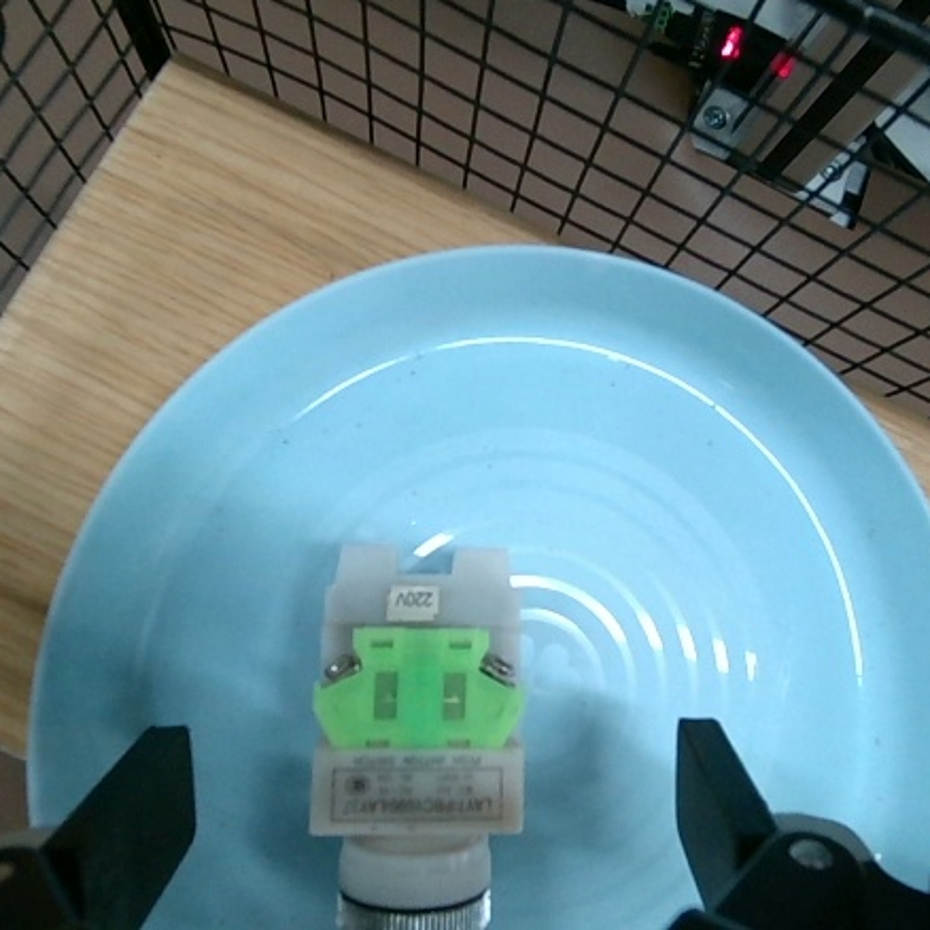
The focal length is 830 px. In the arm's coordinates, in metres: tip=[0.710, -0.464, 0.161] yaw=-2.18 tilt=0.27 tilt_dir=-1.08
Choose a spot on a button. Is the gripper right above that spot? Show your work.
Button: at (417, 710)
Where the gripper would land: (439, 740)
Offset right in the picture ≈ -0.005 m
Offset up in the picture ≈ 0.010 m
Picture right, in the arm's axes = (cos(yaw), sin(yaw)) = (cos(-2.18), sin(-2.18)) = (-0.572, -0.820)
Picture up, in the arm's axes = (-sin(yaw), cos(yaw)) = (0.820, -0.572)
Move = offset right × picture right + offset up × picture up = -0.005 × (-0.572, -0.820) + 0.010 × (0.820, -0.572) = (0.011, -0.002) m
Goal = tip + move = (0.710, -0.464) + (0.011, -0.002) = (0.721, -0.466) m
Distance to move = √(0.011² + (-0.002)²) = 0.011 m
Lined up (within 0.02 m)? 0.011 < 0.02, so yes
